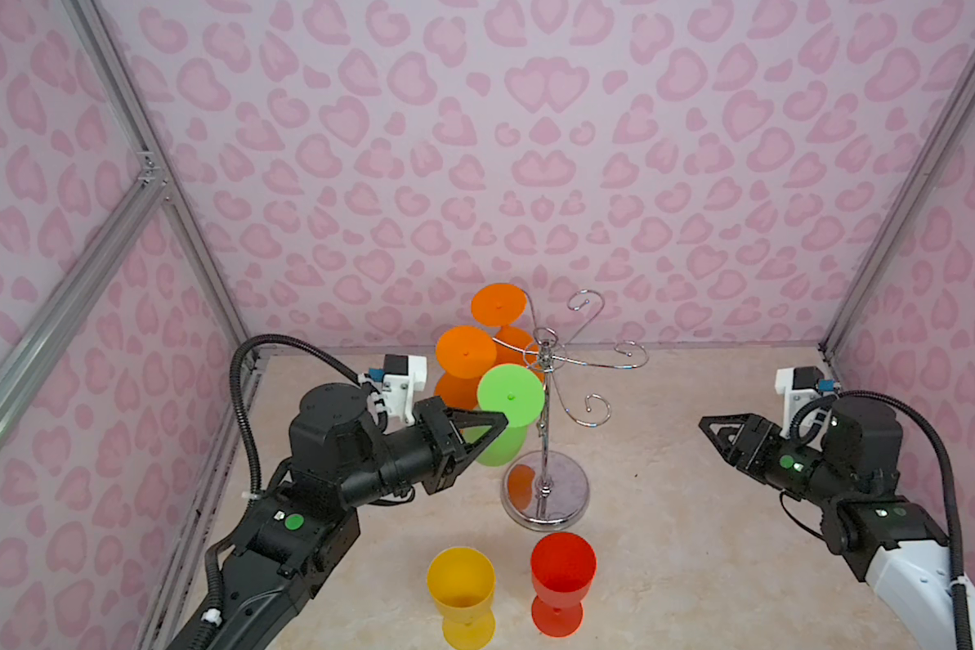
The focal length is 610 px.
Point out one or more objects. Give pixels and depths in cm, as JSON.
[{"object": "yellow plastic wine glass", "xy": [459, 579], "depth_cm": 80.4}, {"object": "red plastic wine glass", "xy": [562, 567], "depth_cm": 76.4}, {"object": "diagonal aluminium frame bar", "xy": [29, 366], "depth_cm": 67.2}]
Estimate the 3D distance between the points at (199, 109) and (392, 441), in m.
0.651
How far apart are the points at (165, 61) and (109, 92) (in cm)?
8.7
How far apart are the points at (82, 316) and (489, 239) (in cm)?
61.5
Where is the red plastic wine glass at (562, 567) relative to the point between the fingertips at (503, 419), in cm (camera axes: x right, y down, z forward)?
7.4, 18.7, 9.4
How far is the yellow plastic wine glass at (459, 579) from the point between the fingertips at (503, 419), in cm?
25.9
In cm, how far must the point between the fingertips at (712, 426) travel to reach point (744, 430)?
7.1
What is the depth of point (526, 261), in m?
1.113
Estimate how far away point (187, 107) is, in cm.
88.9
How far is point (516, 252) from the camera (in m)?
1.100
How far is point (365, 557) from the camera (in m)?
0.945
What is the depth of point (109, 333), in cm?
86.5
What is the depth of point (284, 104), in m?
0.894
